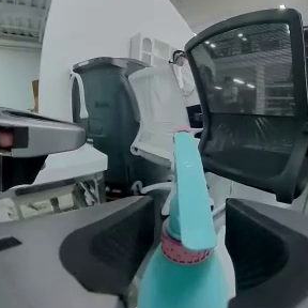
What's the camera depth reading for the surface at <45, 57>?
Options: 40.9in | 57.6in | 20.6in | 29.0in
40.9in
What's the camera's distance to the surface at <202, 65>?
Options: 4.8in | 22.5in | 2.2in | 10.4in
22.5in
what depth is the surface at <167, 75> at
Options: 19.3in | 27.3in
27.3in
